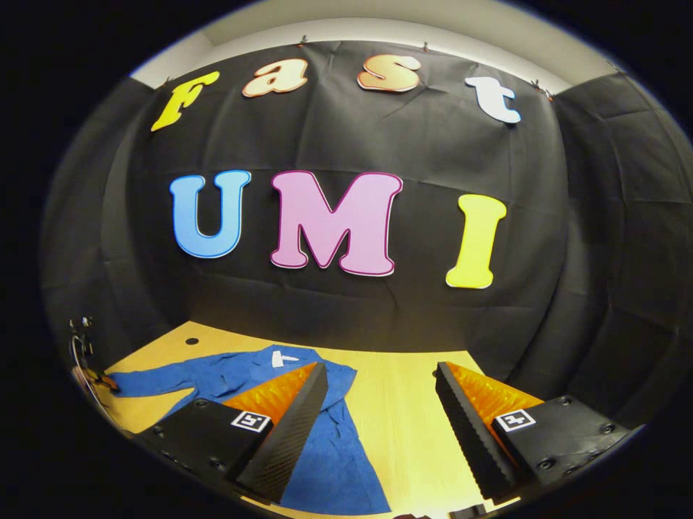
the surface at [247, 300] distance to camera: 71.7 cm
estimated depth of the surface at [286, 269]: 67.4 cm
Distance (the surface at [469, 258], the surface at [432, 117]): 51.9 cm
the surface at [469, 258] range from camera: 61.4 cm
depth reading for the surface at [432, 117]: 55.6 cm
lens-to-surface at [231, 224] distance: 64.9 cm
camera depth of the surface at [278, 109]: 57.1 cm
the surface at [463, 155] camera depth: 56.9 cm
